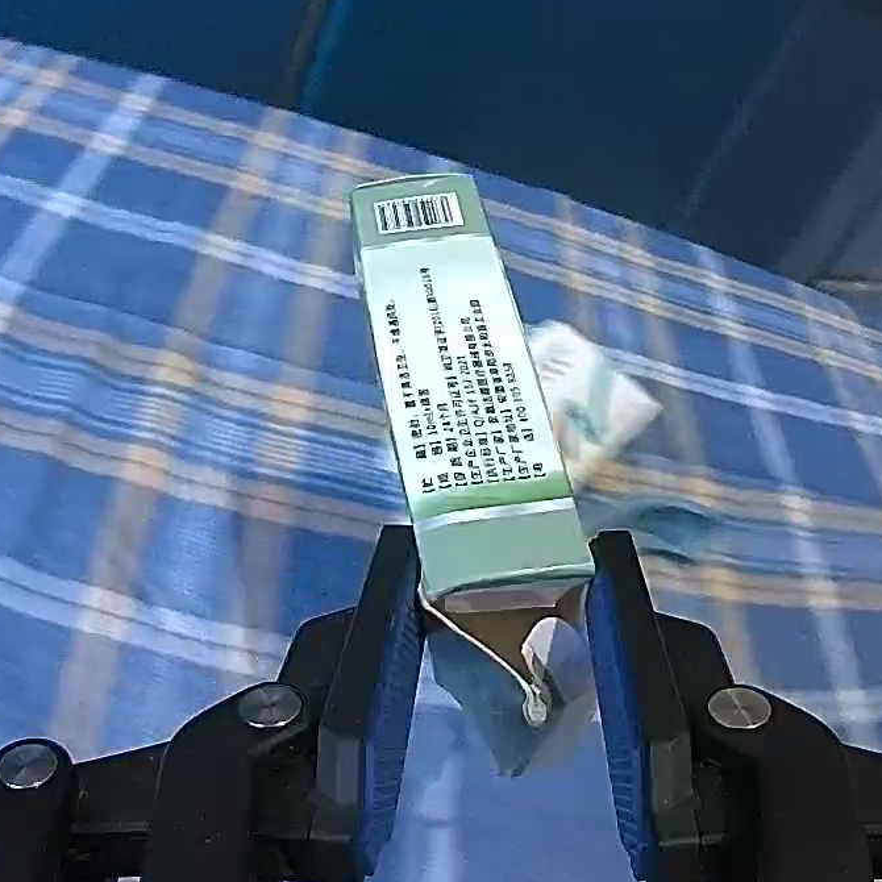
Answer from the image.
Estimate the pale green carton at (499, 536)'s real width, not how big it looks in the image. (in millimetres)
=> 24 millimetres
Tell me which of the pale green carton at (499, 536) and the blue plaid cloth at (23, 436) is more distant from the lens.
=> the blue plaid cloth
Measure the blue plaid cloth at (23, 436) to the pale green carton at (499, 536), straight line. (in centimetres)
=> 16 centimetres
